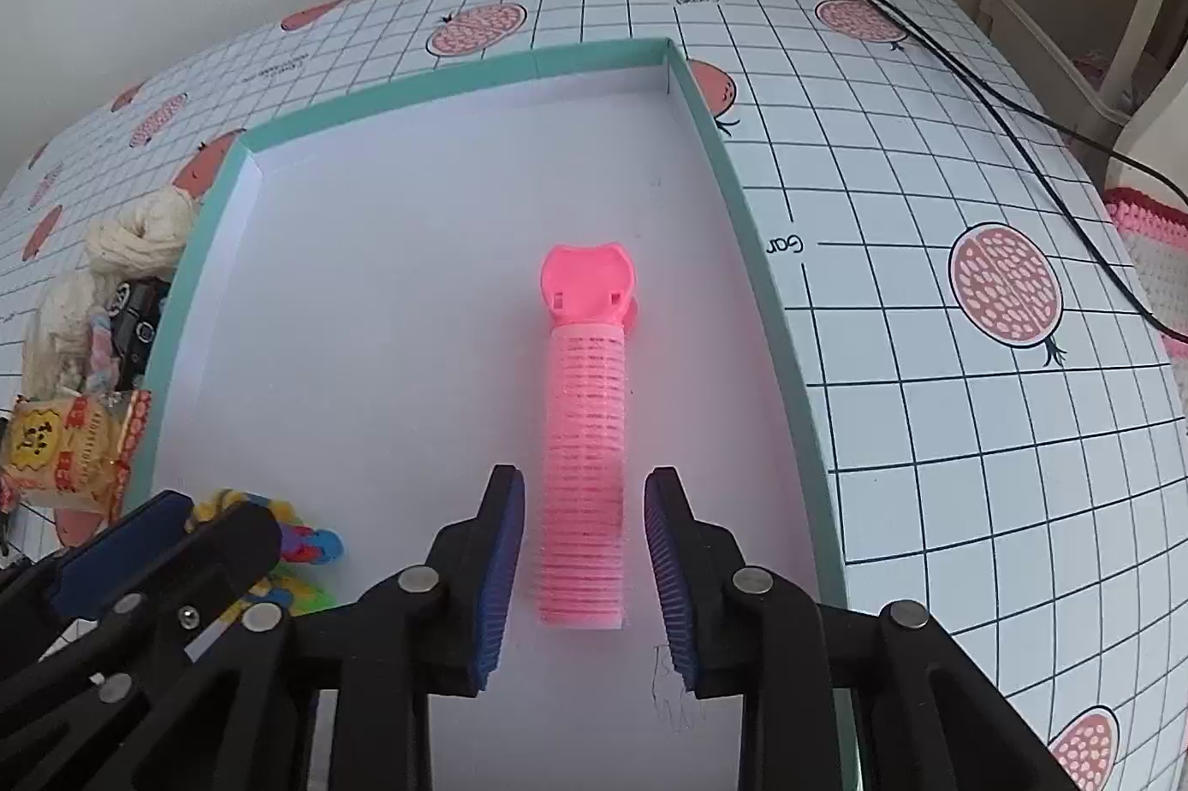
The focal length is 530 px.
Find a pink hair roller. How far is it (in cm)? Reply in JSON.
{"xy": [585, 282], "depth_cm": 14.6}
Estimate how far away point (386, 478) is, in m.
0.16
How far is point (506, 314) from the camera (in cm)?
18.0
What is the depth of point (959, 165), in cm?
19.8
